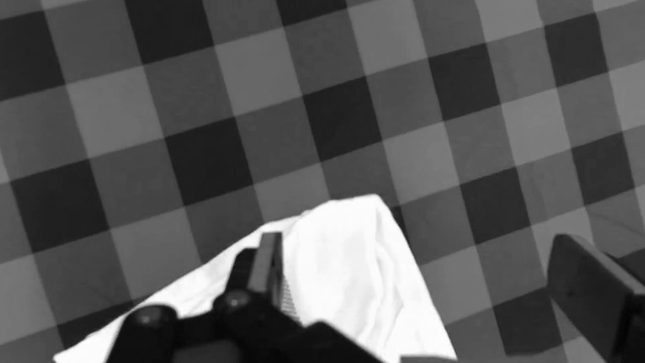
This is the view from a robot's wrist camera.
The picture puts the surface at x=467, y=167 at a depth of 12 inches.
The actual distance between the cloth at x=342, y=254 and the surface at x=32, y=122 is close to 7 inches.
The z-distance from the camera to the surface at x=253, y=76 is 11 inches.
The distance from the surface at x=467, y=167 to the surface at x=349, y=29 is 4 inches.
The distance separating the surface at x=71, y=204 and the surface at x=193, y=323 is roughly 7 inches.
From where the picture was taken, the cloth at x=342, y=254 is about 11 inches away.
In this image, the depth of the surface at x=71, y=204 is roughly 10 inches.
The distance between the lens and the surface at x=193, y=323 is 4 inches.
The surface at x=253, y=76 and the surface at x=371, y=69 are 3 inches apart.
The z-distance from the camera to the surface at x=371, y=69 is 11 inches.
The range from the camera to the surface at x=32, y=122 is 10 inches.
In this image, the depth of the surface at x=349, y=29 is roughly 11 inches.
